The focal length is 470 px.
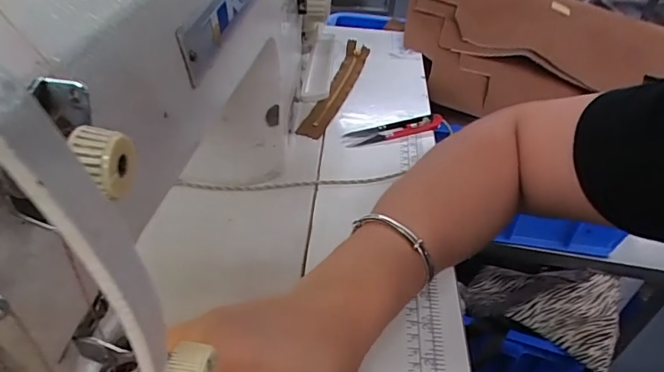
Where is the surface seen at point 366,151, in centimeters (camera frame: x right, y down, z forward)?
(3.3, -3.3, 45.7)

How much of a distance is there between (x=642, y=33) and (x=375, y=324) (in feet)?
2.189

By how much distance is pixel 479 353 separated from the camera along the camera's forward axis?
783mm

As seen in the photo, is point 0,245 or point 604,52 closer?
point 0,245

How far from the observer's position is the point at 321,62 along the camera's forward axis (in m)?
0.470

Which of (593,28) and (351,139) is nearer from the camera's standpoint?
(351,139)

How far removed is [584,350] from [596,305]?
0.072 meters

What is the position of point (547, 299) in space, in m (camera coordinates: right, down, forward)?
(0.339, 0.179, 0.741)

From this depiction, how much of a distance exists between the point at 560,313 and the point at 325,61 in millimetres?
550

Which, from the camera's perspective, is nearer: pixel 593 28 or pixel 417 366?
pixel 417 366

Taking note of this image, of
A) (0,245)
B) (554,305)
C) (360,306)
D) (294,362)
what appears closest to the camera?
(0,245)

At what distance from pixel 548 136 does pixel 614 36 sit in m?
0.442

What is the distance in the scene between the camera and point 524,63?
24.04 inches

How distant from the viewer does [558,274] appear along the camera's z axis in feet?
2.794

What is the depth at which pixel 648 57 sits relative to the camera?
0.668m

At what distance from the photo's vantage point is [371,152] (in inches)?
18.01

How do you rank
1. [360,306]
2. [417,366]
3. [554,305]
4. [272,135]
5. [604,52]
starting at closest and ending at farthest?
1. [360,306]
2. [417,366]
3. [272,135]
4. [604,52]
5. [554,305]

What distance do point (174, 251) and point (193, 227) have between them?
0.090 feet

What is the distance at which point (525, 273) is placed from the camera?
0.859 metres

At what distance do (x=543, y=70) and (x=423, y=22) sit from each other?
0.171m

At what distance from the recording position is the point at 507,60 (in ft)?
1.998

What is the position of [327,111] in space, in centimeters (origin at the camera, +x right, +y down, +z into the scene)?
(-0.5, -7.8, 48.9)

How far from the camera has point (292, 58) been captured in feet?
1.631
